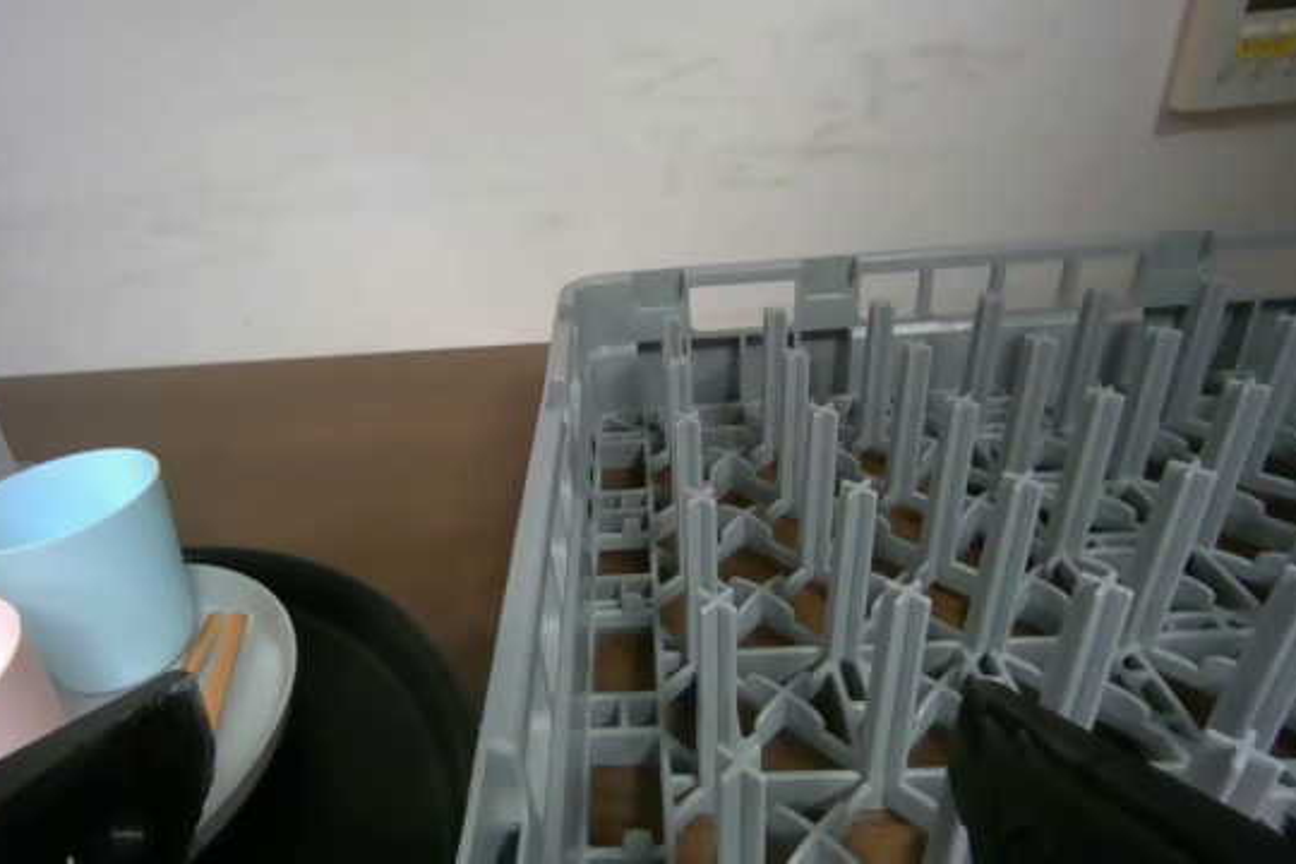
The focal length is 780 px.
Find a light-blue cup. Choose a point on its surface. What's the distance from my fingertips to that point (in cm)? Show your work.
Where the fingertips would meet: pixel (574, 715), depth ~ 9.5 cm
Light-blue cup: pixel (63, 538), depth ~ 28.5 cm
Ahead = object depth - fingertip depth = 28.5 - 9.5 = 19.0 cm
Right of the fingertips ~ -18.9 cm
Down from the fingertips ~ 0.5 cm
Total distance = sqrt(ahead**2 + right**2 + down**2) = sqrt(19.0**2 + (-18.9)**2 + 0.5**2) = 26.8 cm
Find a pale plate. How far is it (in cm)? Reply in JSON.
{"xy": [229, 591], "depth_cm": 35.0}
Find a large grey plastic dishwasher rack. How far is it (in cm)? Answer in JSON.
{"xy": [814, 440], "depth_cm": 31.3}
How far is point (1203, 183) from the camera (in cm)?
55.7
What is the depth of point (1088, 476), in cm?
30.9
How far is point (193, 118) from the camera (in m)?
0.568
